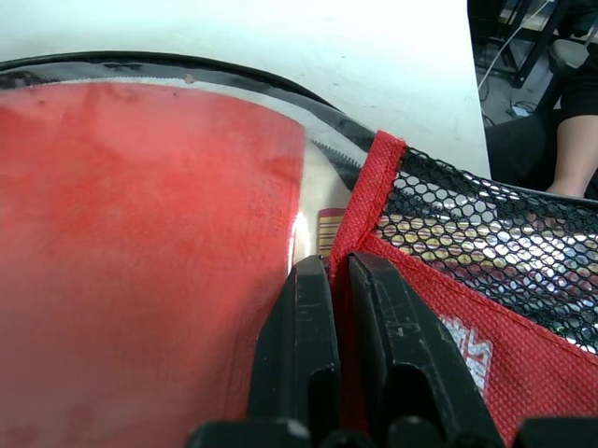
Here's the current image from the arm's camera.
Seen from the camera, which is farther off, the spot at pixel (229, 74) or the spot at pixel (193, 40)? spot at pixel (193, 40)
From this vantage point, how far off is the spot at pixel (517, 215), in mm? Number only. 116
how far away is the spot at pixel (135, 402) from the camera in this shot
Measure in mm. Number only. 81
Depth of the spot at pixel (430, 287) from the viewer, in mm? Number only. 103
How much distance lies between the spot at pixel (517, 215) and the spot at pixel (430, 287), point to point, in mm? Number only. 41
